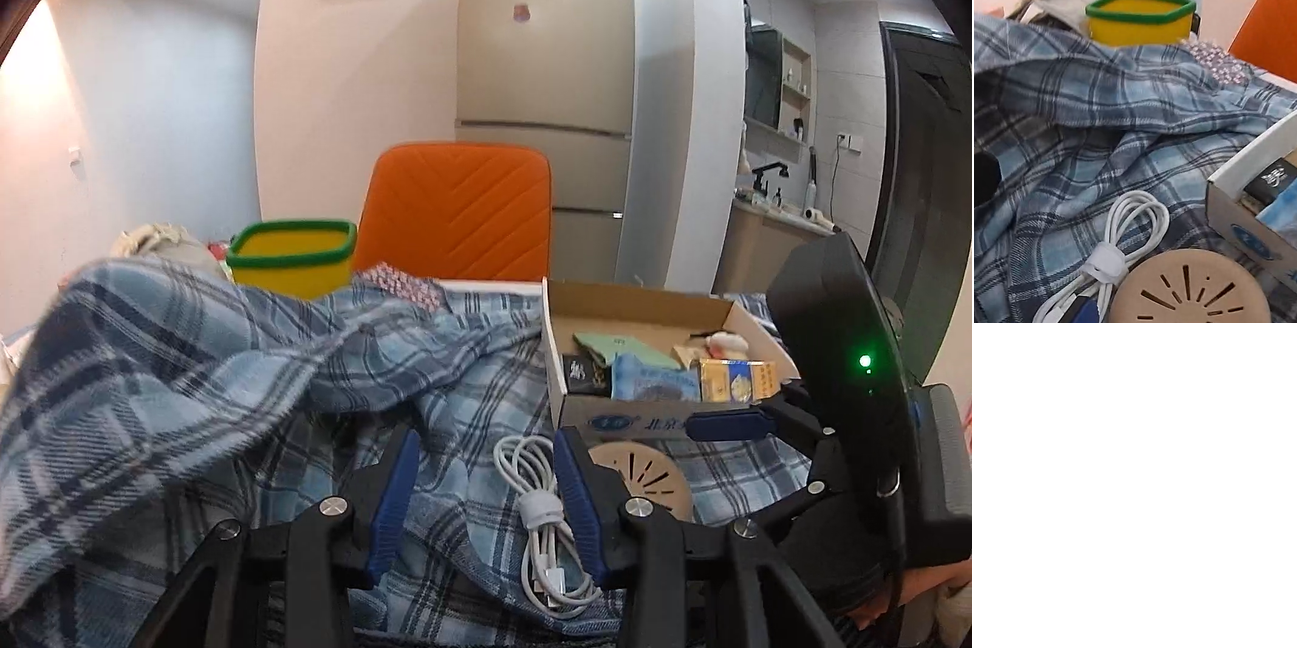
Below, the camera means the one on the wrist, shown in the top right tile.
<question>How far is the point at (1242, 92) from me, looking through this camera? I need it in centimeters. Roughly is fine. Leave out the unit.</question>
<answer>31</answer>
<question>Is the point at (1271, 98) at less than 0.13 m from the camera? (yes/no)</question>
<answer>no</answer>
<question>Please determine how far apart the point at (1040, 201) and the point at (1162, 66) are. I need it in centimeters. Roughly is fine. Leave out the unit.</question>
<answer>20</answer>
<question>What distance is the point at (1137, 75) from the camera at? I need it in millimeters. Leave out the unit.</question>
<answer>263</answer>
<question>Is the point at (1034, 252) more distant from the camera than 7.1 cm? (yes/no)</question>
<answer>yes</answer>
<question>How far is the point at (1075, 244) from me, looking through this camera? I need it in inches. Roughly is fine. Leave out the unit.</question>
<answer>7</answer>
